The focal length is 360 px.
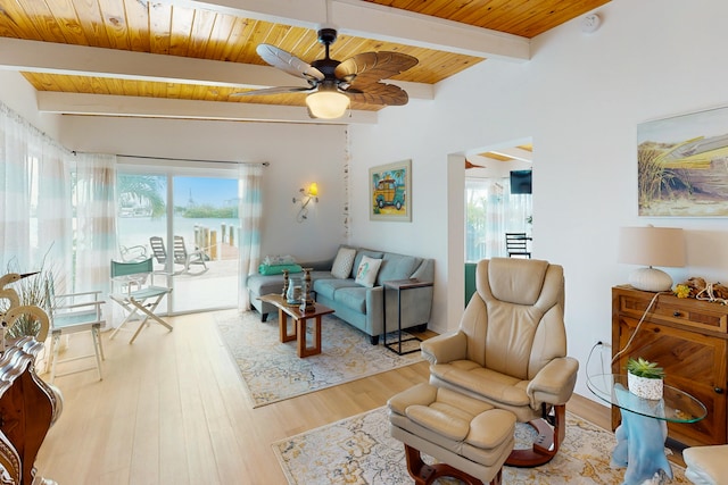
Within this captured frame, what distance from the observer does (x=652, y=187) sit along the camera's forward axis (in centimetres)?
236

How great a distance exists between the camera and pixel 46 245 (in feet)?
11.9

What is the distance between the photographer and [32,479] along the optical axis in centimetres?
163

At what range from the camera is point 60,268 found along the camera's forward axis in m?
4.05

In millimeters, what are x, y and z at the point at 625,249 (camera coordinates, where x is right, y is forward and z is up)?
(1616, 2217, -42)

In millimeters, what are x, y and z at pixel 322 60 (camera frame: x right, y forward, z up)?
(-250, 2158, 1097)

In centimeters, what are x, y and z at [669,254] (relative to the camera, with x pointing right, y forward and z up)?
(178, 208, -7)

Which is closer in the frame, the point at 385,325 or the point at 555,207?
the point at 555,207

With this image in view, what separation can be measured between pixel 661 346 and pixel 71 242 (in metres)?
5.82

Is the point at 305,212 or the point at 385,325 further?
the point at 305,212

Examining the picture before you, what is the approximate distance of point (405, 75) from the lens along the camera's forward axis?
156 inches

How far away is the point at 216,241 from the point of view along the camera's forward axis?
5504 mm

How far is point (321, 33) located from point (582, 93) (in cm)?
203

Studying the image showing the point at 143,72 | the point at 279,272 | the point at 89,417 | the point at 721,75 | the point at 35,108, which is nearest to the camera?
the point at 721,75

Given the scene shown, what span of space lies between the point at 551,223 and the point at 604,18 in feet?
5.05

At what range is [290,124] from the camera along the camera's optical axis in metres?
5.77

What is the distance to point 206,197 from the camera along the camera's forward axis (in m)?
5.39

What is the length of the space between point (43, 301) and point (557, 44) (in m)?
4.73

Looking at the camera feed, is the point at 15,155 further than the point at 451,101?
No

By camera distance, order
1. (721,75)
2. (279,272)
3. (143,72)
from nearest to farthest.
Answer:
1. (721,75)
2. (143,72)
3. (279,272)

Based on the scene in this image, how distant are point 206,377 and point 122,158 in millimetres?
3330

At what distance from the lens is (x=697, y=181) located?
2.16 metres

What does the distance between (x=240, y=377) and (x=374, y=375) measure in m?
1.22
